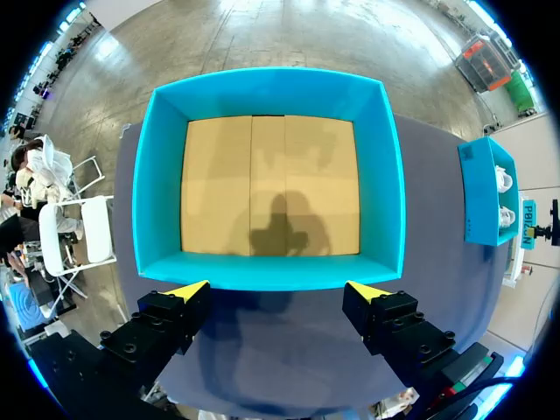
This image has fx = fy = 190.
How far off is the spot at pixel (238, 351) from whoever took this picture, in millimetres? 343 mm
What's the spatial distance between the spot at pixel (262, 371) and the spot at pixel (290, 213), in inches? 15.9 in
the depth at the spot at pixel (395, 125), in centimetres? 34.5 cm
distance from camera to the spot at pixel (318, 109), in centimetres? 31.0 cm
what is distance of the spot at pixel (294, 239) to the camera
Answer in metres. 0.339 m
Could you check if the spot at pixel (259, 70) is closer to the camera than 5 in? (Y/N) N
